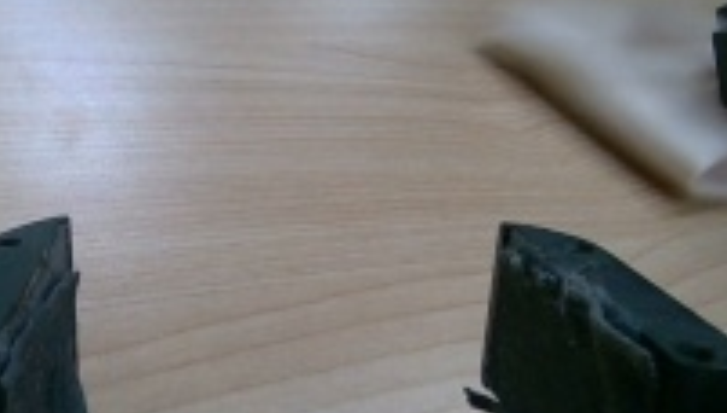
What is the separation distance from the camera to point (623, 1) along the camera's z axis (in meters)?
0.360

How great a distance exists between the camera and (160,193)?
17.7 cm

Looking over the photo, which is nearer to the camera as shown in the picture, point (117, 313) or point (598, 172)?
point (117, 313)

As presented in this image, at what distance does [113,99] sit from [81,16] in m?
0.041

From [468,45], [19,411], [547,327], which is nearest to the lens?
[19,411]

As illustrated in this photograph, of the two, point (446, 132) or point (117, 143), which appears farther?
point (446, 132)

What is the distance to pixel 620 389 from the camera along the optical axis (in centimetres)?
8.2

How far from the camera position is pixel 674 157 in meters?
0.257

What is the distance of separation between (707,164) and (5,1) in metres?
0.210

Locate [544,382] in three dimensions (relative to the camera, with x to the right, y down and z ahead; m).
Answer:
(0.020, 0.021, 0.096)

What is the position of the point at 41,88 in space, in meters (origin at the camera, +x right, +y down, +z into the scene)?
(-0.082, -0.030, 0.191)

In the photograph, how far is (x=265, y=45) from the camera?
244mm

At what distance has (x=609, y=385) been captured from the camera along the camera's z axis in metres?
0.083

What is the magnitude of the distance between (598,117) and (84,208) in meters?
0.172

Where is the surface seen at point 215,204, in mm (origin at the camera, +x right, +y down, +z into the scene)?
(-35, 0, 181)

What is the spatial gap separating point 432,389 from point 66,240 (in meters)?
0.090

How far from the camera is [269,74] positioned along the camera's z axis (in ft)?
0.759

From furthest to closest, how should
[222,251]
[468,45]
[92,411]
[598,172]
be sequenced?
1. [468,45]
2. [598,172]
3. [222,251]
4. [92,411]

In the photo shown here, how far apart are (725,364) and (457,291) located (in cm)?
11.1

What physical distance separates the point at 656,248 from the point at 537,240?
0.451 feet

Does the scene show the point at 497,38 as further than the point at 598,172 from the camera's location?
Yes

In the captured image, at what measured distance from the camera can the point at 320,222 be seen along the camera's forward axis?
7.42 inches

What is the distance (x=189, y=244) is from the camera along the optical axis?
168 millimetres
